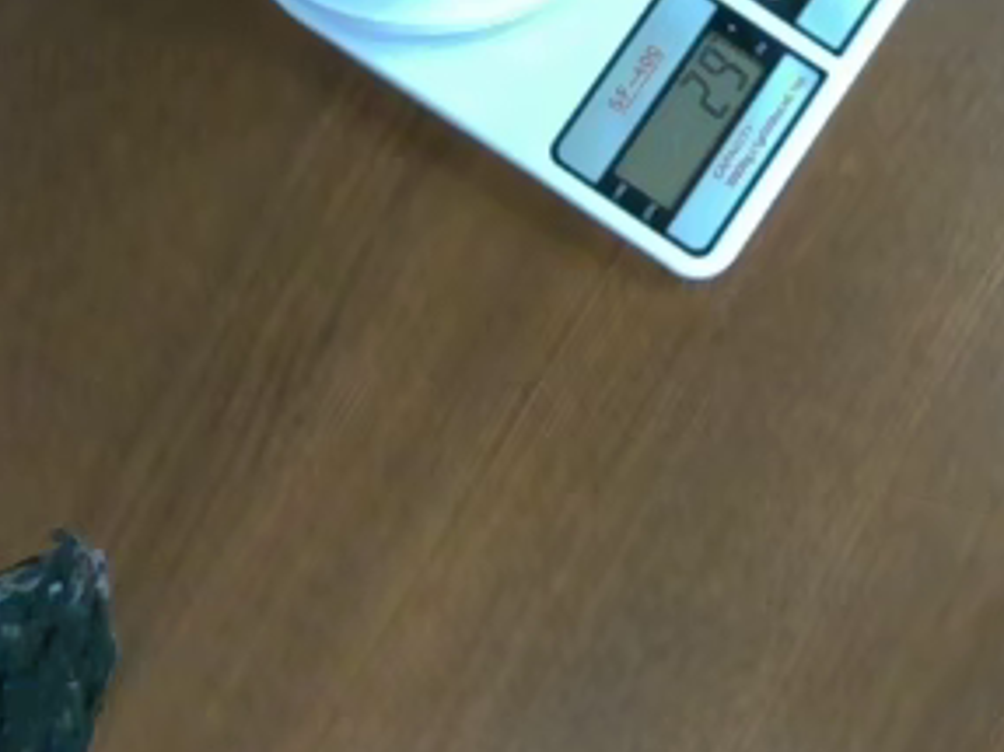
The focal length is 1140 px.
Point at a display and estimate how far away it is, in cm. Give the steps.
Location: (718, 75)
Edges: (644, 191), (737, 51)
Size in pixels = sqrt((737 - 644)^2 + (191 - 51)^2) = 168 px
Physical size: about 5.0 cm
Depth = focal length * physical size / size in pixels = 1140 * 5.0 / 168 = 33.9 cm
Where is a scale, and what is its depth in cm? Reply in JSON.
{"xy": [641, 33], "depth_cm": 33.6}
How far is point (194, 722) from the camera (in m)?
0.332
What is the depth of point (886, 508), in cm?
33.2
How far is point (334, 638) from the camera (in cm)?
33.4
